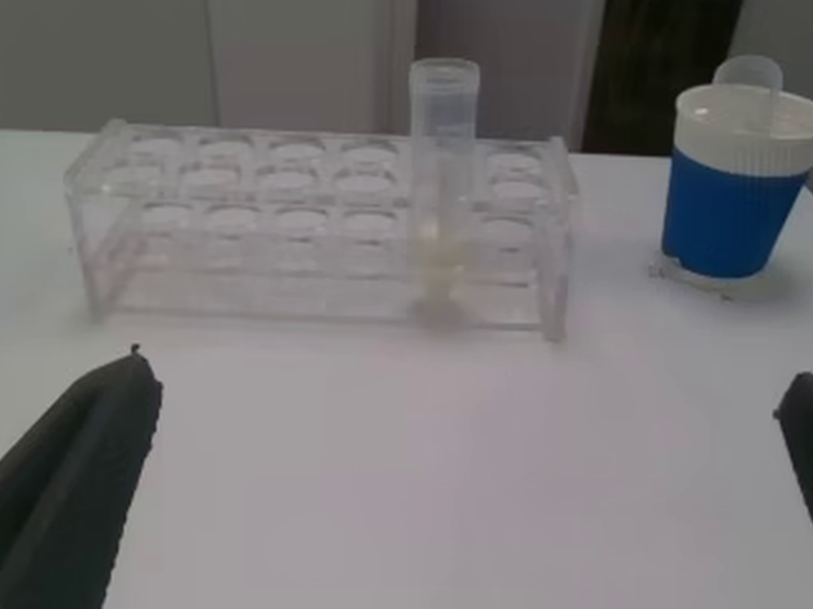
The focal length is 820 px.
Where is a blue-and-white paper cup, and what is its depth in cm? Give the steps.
Pixel: (741, 162)
Opposite edges: (737, 280), (759, 86)
Span in the image = sqrt((759 - 737)^2 + (280 - 86)^2) = 195 px
True span ≈ 9.9 cm
Distance from the camera = focal length * true span / span in the image = 820 * 9.9 / 195 = 41.6 cm
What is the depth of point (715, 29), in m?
2.521
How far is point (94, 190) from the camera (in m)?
0.382
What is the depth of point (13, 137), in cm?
59.1
